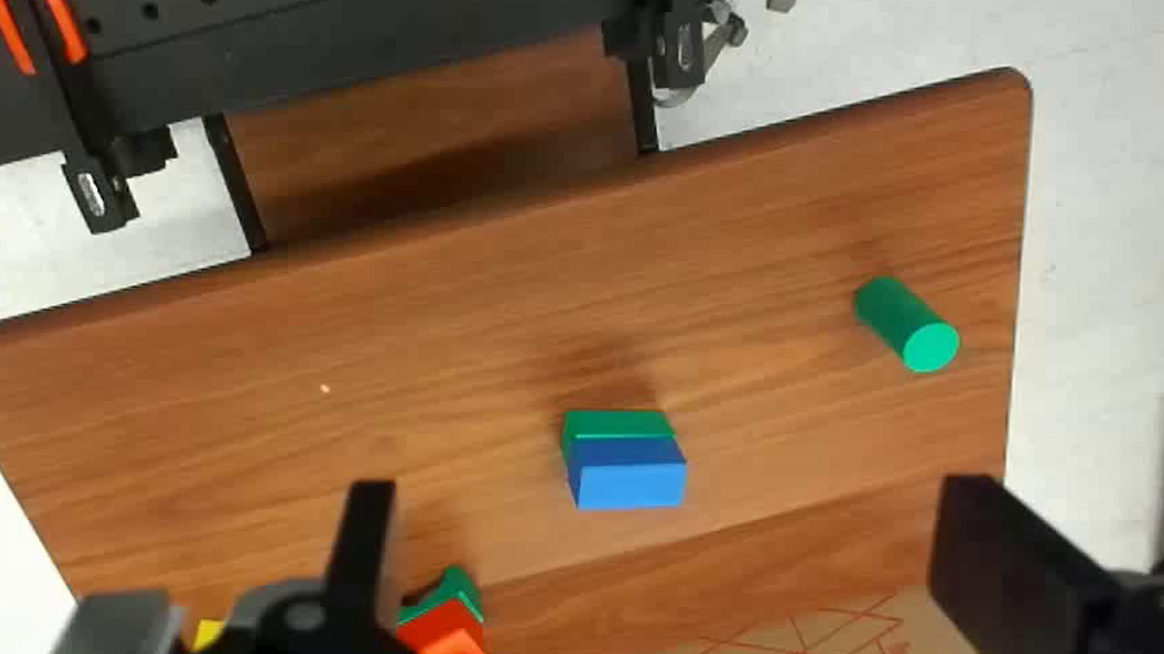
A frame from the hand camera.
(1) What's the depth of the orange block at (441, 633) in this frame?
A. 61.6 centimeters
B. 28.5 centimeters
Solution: A.
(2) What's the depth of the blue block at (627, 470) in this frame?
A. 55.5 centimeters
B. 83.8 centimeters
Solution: A.
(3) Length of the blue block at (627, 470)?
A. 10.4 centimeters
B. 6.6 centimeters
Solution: B.
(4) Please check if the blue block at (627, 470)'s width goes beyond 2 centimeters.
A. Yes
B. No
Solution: A.
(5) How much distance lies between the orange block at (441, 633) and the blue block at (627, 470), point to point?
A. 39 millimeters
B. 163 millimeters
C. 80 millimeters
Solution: B.
